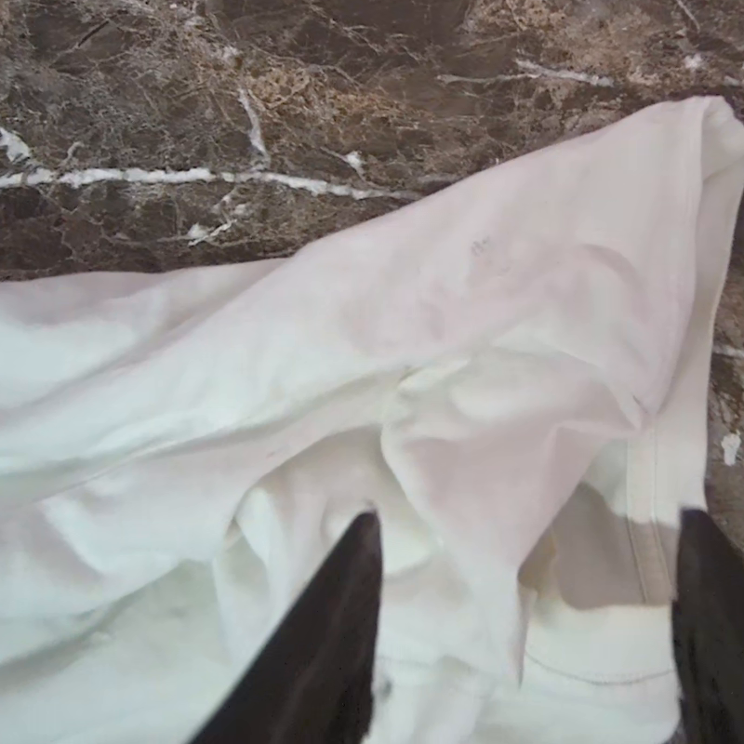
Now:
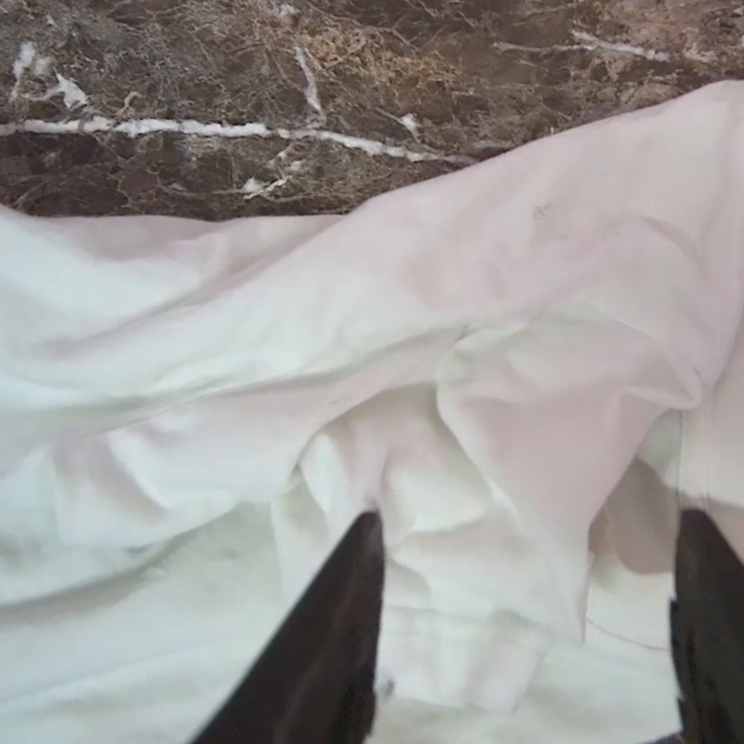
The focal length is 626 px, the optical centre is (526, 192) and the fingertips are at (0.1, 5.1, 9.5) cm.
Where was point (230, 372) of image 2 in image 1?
[167, 430]
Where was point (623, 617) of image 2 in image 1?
[567, 655]
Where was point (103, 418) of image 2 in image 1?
[40, 485]
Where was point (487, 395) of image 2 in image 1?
[429, 435]
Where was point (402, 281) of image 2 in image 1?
[337, 327]
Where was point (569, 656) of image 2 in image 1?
[516, 695]
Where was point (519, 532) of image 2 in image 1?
[458, 575]
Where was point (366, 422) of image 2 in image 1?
[305, 472]
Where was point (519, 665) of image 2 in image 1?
[464, 710]
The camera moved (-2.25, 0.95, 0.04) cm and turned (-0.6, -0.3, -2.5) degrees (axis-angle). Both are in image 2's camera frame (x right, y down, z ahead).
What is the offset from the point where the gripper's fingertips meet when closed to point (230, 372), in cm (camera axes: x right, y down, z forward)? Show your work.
Match in image 1: (167, 430)
Lens distortion: small
Corrected for the turn = (167, 430) rotated by (0.6, 0.3, 2.5) degrees = (163, 406)
Parallax in x = 163 − 230 = -67 px
Pixels from centre = 163 − 526 = -363 px
Depth = (focal length × move right − pixels from centre × move ahead) / parallax = (626 × (-2.25) − (-363) × 0.04) / (-67) = (-1408.5 − (-14.52)) / (-67) = -1393.98 / (-67) = 20.8 cm
Right of the camera ≈ -9.9 cm
Down from the camera ≈ 5.6 cm
From the fingertips = (right, down, depth) − fingertips = (-9.9, 5.6, 20.8) − (0.1, 5.1, 9.5) = (-10.0, 0.5, 11.3) cm
Between the fingers? no
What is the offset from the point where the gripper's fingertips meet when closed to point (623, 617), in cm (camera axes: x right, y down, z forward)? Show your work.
Match in image 1: (567, 655)
Lens distortion: small
Corrected for the turn = (567, 655) rotated by (0.6, 0.3, 2.5) degrees = (550, 646)
Parallax in x = 550 − 623 = -73 px
Pixels from centre = 550 − 526 = 24 px
Depth = (focal length × move right − pixels from centre × move ahead) / parallax = (626 × (-2.25) − 24 × 0.04) / (-73) = (-1408.5 − 0.96) / (-73) = -1409.46 / (-73) = 19.3 cm
Right of the camera ≈ 3.0 cm
Down from the camera ≈ 12.2 cm
From the fingertips = (right, down, depth) − fingertips = (3.0, 12.2, 19.3) − (0.1, 5.1, 9.5) = (2.9, 7.1, 9.8) cm
Between the fingers? no
